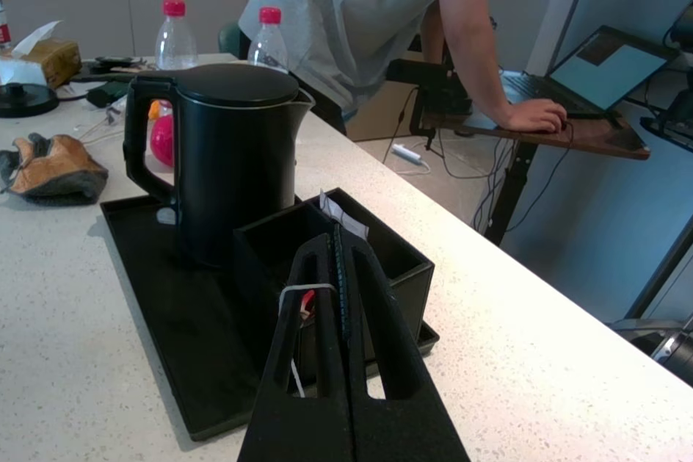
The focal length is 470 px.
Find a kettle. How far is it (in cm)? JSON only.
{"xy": [235, 153], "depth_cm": 45.0}
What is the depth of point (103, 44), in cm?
179.7
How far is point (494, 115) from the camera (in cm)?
107.8
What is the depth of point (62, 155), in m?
0.648
